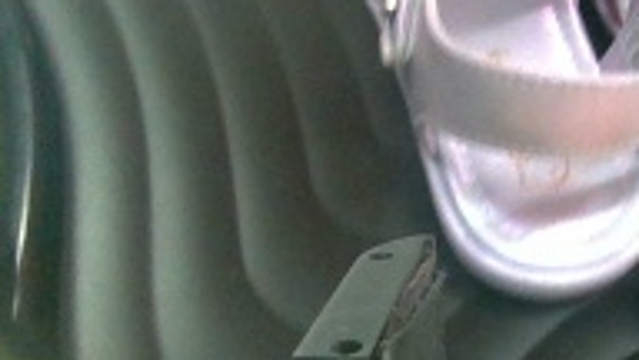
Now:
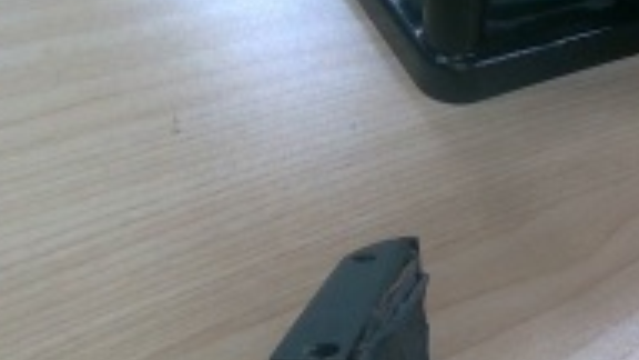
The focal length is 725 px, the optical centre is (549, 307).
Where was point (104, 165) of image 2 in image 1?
out of view
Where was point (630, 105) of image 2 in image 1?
out of view
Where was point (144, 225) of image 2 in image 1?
out of view
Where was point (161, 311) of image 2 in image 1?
out of view
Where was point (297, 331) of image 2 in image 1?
on the gripper
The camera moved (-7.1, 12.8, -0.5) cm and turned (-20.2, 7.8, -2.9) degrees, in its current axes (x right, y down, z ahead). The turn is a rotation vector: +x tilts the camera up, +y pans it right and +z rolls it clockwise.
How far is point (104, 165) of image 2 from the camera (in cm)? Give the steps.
Match in image 1: out of view, so can't triangulate
Depth by eye ≈ 18.2 cm
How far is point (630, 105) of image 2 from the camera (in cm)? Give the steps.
Match in image 1: out of view, so can't triangulate
Depth by eye ≈ 21.7 cm
